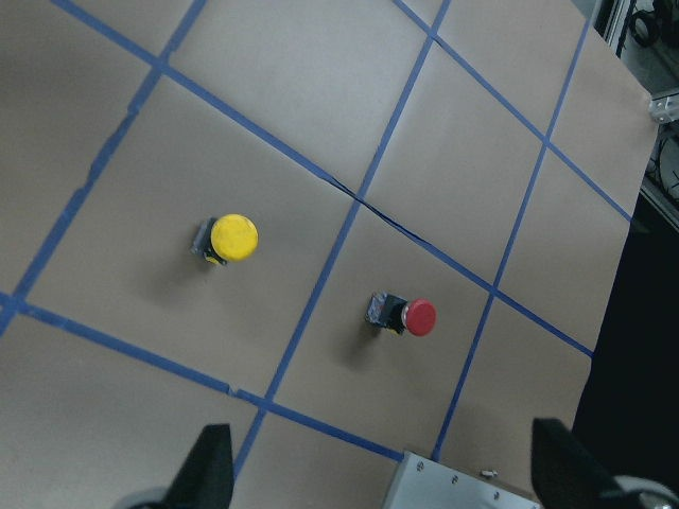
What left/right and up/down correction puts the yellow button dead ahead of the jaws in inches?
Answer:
Left by 3.9 in and up by 1.7 in.
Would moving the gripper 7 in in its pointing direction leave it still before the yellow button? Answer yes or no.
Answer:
Yes.
